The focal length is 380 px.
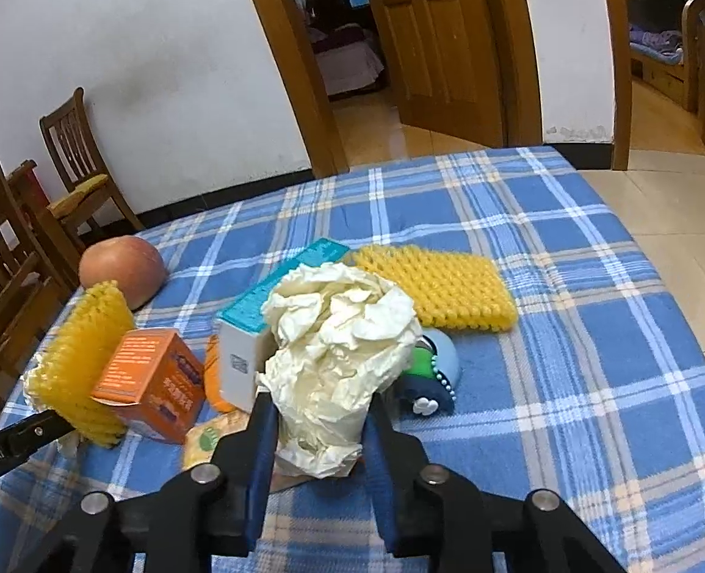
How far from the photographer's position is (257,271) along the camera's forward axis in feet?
0.925

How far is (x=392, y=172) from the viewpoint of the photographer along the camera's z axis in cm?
35.2

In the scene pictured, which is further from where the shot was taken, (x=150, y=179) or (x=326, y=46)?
(x=326, y=46)

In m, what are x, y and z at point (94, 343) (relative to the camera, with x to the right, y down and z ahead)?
(-0.141, 0.030, 0.169)

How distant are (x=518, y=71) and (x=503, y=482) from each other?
146.4cm

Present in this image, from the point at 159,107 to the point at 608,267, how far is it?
1.751 m

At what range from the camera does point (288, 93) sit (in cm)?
133.4

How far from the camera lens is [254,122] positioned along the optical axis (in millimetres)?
1436

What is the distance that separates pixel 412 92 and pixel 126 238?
2.037 m

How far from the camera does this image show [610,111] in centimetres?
115.8

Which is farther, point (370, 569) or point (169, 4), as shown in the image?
point (169, 4)

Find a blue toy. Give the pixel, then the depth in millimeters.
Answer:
(429,373), 159 millimeters

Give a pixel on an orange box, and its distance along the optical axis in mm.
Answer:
(151, 373), 162 mm

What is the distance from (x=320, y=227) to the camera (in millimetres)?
308

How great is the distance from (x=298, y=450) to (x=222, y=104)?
160.0 centimetres

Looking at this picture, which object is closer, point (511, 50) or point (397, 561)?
point (397, 561)

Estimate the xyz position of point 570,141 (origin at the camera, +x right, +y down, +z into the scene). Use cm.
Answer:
(91.7, -61.1, 128.9)

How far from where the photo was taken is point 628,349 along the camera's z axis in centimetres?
15.5

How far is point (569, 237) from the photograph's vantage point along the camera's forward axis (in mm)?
226
